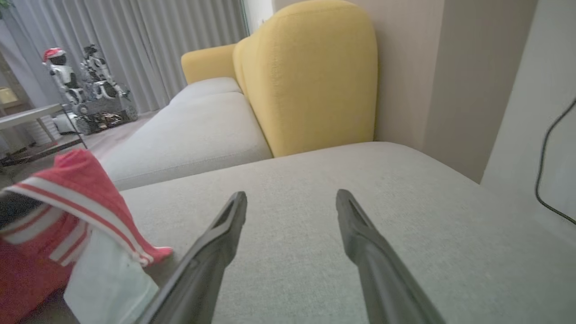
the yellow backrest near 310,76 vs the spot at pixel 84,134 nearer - The yellow backrest near 310,76
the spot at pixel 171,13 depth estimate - 292.6 cm
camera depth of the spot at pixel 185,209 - 35.1 cm
